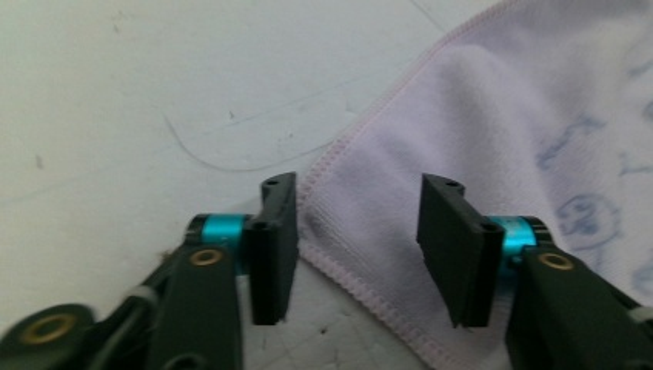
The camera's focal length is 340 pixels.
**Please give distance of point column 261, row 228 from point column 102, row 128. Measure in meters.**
Looks like 0.091m.

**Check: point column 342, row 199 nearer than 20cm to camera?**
Yes

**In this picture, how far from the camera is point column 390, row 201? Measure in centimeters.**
Maybe 10.2cm.

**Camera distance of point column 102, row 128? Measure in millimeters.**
I'd estimate 122mm.

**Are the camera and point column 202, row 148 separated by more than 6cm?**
Yes

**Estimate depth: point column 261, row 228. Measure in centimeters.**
Close to 7.1cm.

